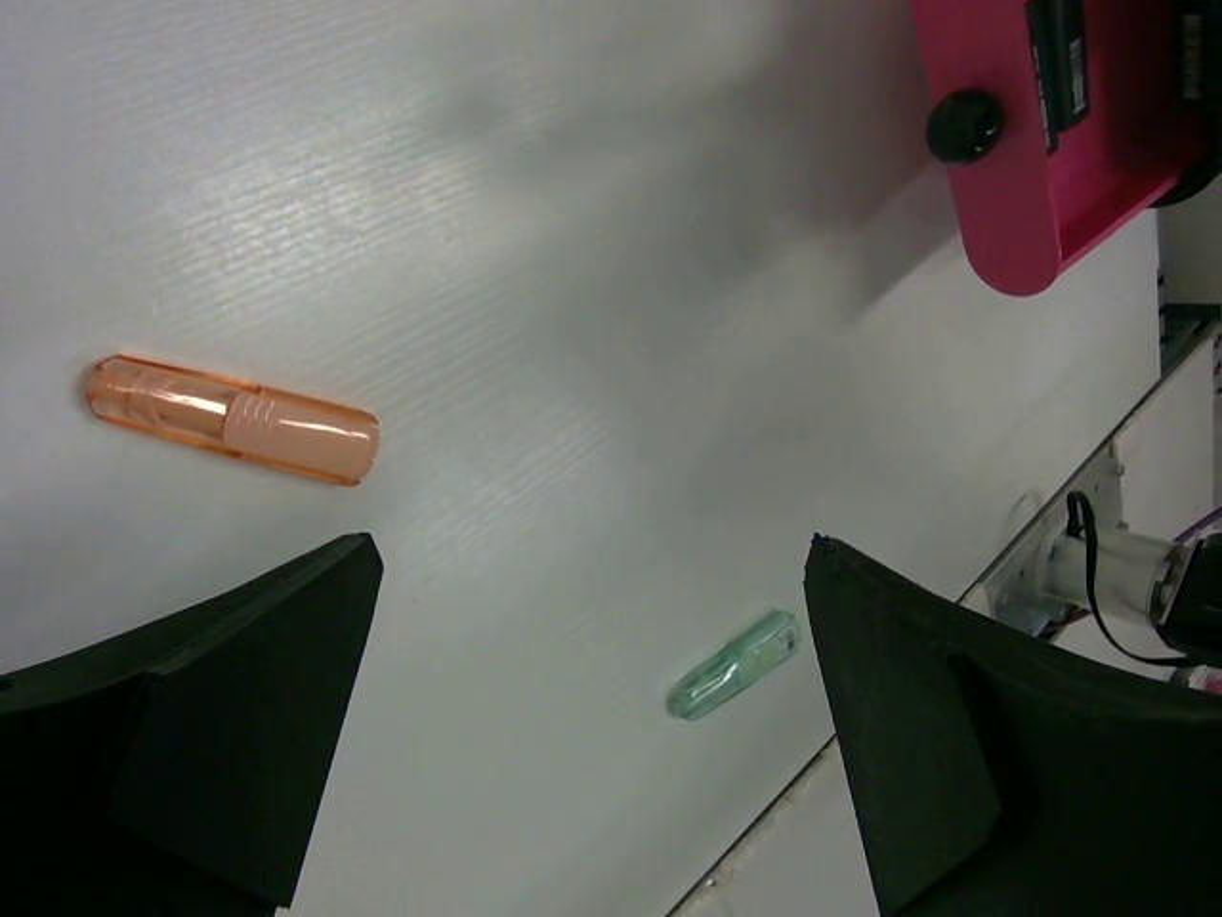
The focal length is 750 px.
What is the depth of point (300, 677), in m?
0.115
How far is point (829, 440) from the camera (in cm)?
41.7
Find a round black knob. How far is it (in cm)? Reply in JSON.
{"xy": [965, 123], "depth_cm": 31.1}
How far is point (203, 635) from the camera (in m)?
0.093
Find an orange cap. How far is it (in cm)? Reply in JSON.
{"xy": [273, 428], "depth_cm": 24.0}
